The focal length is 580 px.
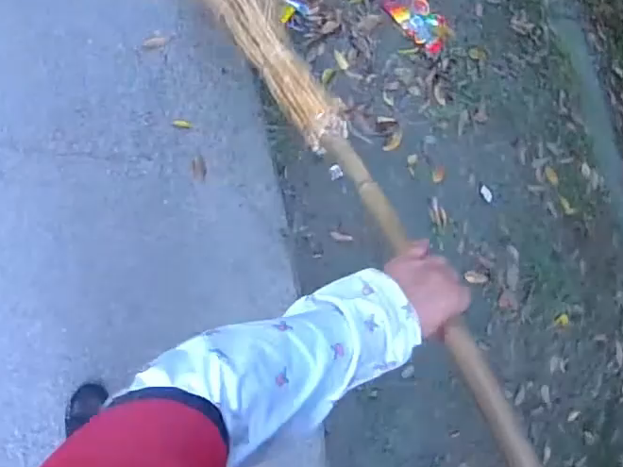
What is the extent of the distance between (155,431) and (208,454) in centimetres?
3.2

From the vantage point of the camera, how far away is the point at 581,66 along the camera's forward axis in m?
1.877

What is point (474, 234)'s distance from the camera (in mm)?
1609

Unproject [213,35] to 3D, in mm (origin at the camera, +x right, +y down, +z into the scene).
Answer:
(-231, -511, 1426)

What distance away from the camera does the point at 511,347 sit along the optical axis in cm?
156.1

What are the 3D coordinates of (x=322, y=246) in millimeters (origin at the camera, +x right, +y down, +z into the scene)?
(29, 32, 1496)

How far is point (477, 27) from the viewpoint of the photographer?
177.4 cm

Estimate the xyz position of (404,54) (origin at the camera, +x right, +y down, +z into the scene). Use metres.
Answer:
(0.289, -0.518, 1.643)

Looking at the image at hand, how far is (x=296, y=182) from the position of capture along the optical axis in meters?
1.487

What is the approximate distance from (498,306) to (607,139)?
80.9 centimetres

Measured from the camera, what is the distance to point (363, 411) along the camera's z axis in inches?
56.89

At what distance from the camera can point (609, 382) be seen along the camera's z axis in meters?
1.706

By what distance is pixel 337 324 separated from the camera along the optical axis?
457 mm

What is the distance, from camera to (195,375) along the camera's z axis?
350 millimetres
